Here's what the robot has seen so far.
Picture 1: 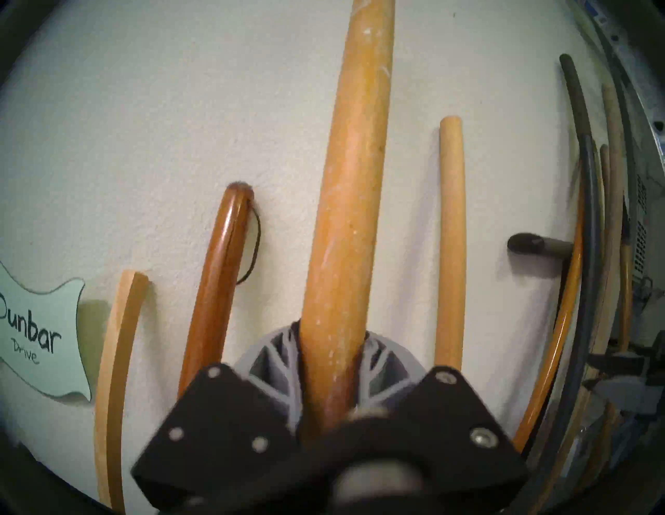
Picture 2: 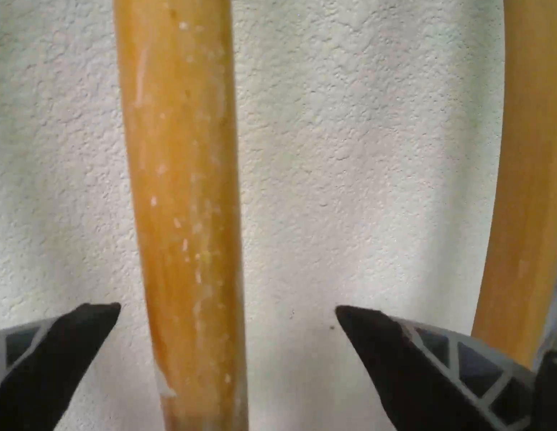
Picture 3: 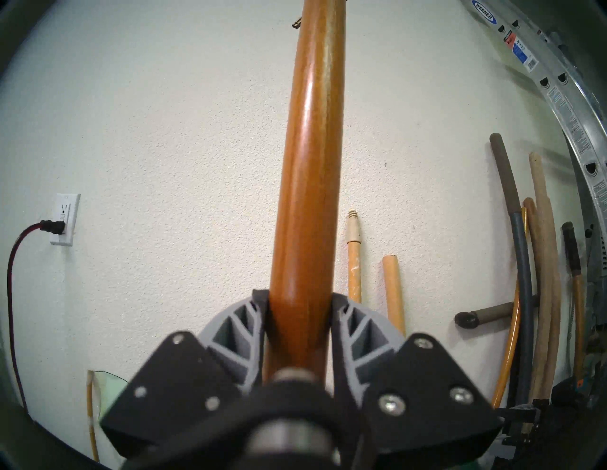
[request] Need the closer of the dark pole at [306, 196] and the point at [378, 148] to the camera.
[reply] the dark pole at [306, 196]
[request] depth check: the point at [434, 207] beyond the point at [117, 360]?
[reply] yes
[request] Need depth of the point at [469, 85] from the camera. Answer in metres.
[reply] 0.606 metres
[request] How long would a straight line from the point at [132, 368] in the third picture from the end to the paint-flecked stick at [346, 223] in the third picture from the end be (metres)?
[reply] 0.294 metres
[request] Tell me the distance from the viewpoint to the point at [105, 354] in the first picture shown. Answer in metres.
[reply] 0.190 metres
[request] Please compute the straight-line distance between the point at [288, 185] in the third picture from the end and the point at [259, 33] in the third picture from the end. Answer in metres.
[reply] 0.181 metres
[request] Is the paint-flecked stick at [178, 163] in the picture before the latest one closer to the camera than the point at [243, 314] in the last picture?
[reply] yes
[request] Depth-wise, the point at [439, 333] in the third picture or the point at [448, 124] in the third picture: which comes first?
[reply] the point at [439, 333] in the third picture
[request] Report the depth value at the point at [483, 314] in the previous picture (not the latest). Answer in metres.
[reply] 0.155 metres
